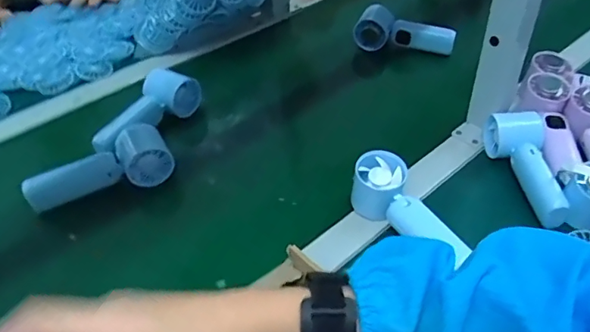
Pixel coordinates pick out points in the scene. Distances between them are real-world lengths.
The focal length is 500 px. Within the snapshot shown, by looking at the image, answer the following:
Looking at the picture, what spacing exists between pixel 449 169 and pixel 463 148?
32mm

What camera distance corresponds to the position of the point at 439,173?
622 mm

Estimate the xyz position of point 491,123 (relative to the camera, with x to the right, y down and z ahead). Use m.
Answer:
(0.243, -0.052, 0.599)

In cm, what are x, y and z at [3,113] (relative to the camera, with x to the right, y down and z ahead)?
(-40.4, -7.3, 74.0)

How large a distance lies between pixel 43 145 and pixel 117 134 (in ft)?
0.718

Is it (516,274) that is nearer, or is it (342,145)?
(516,274)

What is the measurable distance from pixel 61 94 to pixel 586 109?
0.715 m

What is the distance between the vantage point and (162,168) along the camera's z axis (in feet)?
1.983

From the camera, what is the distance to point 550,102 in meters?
0.604

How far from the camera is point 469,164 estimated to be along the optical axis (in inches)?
24.35

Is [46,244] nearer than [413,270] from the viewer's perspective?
No

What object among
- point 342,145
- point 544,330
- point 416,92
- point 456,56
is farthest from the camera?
point 342,145

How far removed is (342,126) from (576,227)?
53.7cm

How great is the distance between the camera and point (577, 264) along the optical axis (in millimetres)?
314

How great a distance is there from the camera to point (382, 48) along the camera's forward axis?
0.814 metres

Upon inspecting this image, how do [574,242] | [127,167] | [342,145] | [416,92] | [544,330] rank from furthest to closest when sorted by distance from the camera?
[342,145]
[416,92]
[127,167]
[574,242]
[544,330]

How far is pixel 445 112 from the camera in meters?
0.878

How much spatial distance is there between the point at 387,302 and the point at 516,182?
1.066 feet

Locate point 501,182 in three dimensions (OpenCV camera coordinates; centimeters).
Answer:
(24.6, 1.9, 57.8)

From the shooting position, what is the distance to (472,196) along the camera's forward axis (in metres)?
0.599

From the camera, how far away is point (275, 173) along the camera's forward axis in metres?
1.041

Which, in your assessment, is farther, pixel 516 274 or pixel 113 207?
pixel 113 207

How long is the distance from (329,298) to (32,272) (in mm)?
444
